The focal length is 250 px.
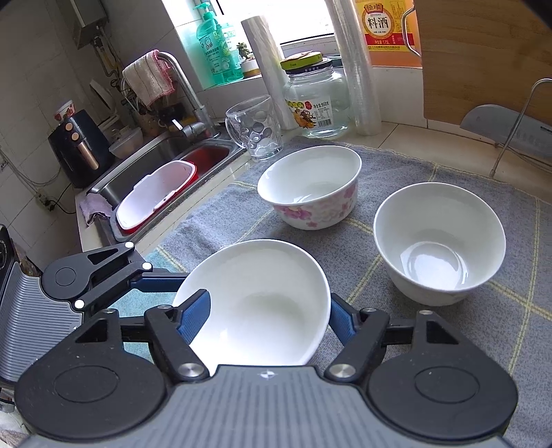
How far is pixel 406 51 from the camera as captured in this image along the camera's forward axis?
277 mm

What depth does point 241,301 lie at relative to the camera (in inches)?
6.52

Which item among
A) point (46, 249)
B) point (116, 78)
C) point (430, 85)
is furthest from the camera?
point (46, 249)

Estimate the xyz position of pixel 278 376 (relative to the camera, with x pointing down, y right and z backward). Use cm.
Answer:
(3.3, 0.3, -5.5)

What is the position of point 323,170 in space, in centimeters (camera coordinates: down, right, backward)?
(-7.7, 6.6, -28.8)

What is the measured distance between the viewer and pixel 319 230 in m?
0.263

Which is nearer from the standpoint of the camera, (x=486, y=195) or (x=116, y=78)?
(x=486, y=195)

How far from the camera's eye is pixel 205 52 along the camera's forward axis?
61.3cm

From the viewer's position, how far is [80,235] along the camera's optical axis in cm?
52.7

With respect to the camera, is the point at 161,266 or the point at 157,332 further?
the point at 161,266

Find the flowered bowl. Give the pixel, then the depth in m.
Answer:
(311, 186), 0.299 m

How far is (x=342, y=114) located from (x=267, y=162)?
15.2cm

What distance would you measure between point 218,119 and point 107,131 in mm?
764

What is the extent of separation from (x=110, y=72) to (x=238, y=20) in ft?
3.002

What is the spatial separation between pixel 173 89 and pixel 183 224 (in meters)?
0.424

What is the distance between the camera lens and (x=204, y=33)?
55.8 centimetres

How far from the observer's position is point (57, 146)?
2.413ft

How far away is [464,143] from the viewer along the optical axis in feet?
0.949
